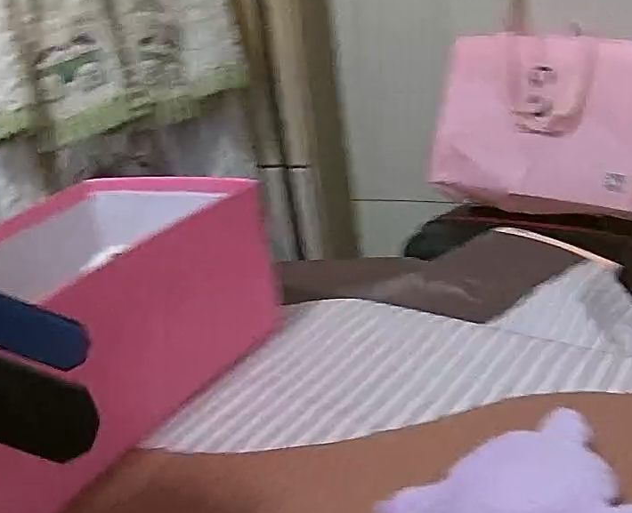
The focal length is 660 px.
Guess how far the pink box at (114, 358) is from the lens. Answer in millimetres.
353 millimeters

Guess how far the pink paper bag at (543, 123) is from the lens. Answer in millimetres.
900 millimeters

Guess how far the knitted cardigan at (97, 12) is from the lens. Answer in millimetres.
1139 millimeters

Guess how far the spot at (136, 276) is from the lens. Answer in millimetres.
362 millimeters

